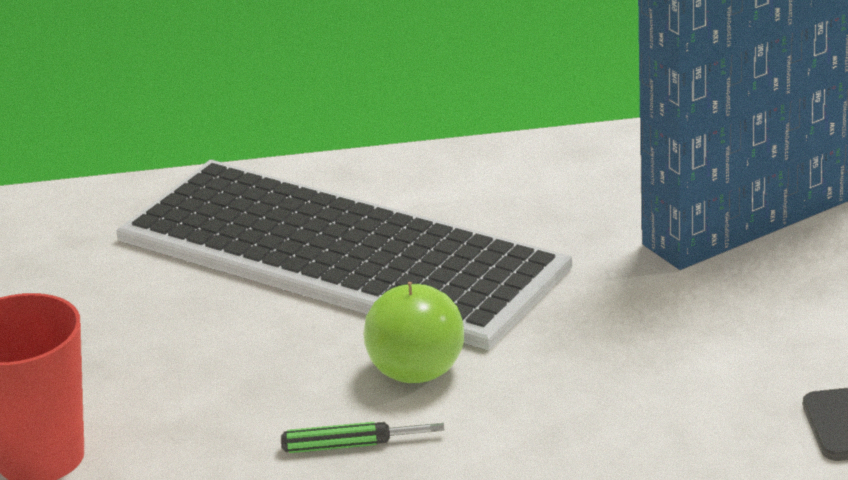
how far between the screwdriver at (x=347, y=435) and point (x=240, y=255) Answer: About 26cm, straight-line.
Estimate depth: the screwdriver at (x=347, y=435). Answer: Somewhere near 152cm.
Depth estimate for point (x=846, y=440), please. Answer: Looks like 149cm.
